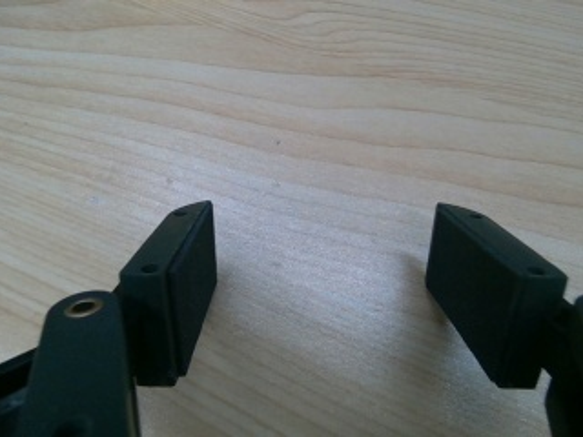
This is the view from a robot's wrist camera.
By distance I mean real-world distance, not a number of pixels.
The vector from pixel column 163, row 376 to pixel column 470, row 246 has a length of 64 millimeters.
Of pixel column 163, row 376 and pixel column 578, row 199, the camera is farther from pixel column 578, row 199.
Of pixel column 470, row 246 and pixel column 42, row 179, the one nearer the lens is pixel column 470, row 246.
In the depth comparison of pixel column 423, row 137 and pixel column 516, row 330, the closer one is pixel column 516, row 330.
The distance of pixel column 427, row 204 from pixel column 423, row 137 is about 27 millimeters.
